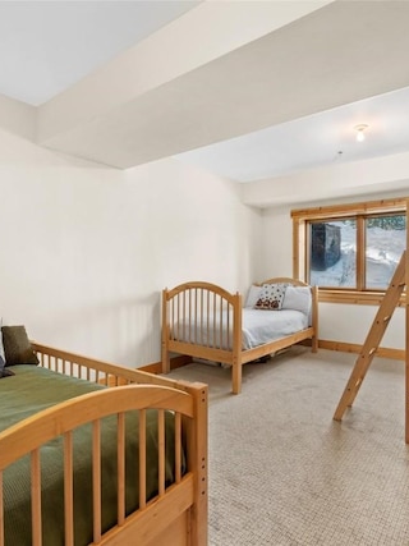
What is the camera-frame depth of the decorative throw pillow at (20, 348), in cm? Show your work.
Edges: (20, 325), (20, 364)
Physical span across the view ~ 23.1 cm
Span in the image = 364 - 325 = 39 px
Focal length ~ 350 px
Depth = focal length * physical span / span in the image = 350 * 23.1 / 39 = 207.3 cm
